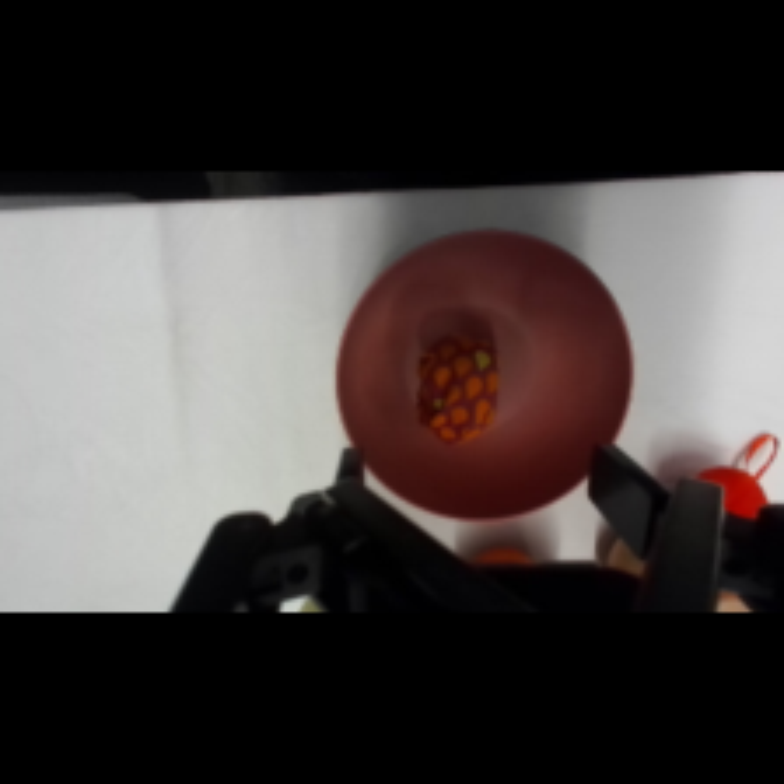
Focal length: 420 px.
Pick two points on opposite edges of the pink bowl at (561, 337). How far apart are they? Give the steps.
Actual size ~ 17.4 cm
Opposite edges: (381, 479), (589, 271)
Size in the image = sqrt((589 - 381)**2 + (479 - 271)**2) = 294 px
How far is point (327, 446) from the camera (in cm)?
32.4
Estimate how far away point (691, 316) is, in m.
0.295
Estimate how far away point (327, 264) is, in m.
0.300
